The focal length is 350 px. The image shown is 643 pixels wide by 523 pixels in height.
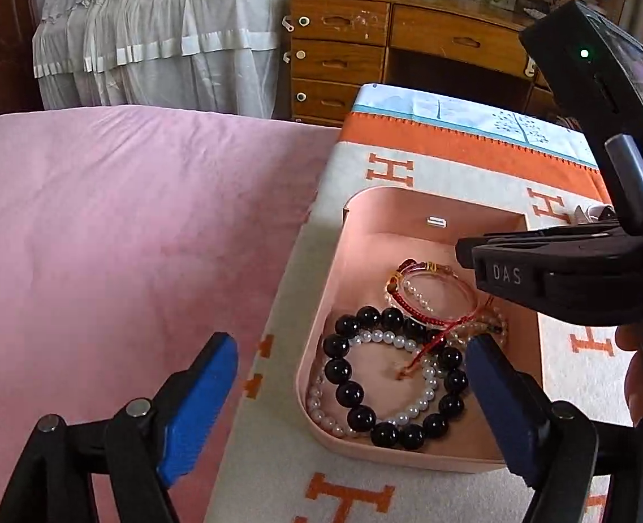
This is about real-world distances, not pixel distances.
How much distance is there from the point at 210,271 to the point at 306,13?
3.145 ft

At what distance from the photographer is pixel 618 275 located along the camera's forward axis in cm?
6.4

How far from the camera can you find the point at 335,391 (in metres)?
0.19

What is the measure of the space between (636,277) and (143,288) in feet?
1.50

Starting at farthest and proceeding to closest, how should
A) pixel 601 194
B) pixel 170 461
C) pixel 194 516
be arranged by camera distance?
1. pixel 601 194
2. pixel 194 516
3. pixel 170 461

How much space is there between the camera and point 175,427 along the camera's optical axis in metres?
0.07

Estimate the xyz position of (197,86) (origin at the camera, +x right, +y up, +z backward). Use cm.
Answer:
(-48.0, 64.9, -113.3)

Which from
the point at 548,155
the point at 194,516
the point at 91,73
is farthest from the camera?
the point at 91,73

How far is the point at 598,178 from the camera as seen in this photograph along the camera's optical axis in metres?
0.34

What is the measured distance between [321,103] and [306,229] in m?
1.05

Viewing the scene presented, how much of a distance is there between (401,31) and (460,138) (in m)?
0.78

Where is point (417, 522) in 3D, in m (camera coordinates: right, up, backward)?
(0.049, -0.143, -0.145)

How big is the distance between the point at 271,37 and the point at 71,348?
1145 mm

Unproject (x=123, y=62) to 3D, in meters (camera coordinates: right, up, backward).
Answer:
(-0.811, 0.775, -1.059)

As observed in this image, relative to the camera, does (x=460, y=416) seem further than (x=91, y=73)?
No

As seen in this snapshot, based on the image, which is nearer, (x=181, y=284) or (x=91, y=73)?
(x=181, y=284)

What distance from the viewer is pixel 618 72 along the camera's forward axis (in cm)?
5.8

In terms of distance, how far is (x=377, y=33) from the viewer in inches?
36.19

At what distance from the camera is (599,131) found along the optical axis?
0.07 m

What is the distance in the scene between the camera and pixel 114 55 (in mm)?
1058

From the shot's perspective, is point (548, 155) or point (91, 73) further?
point (91, 73)

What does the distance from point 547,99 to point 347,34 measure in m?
0.69

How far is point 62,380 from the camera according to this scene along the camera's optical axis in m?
0.32
